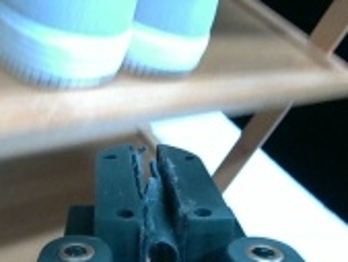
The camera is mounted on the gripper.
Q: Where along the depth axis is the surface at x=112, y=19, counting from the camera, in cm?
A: about 17.9 centimeters
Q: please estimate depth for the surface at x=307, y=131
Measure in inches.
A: about 39.9 inches
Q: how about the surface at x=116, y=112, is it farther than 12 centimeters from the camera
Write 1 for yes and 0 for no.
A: 1
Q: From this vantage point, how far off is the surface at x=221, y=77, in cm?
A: about 25.4 centimeters
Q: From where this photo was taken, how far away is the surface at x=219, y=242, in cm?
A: about 7.9 centimeters
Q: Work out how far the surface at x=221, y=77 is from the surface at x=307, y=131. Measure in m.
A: about 0.802 meters
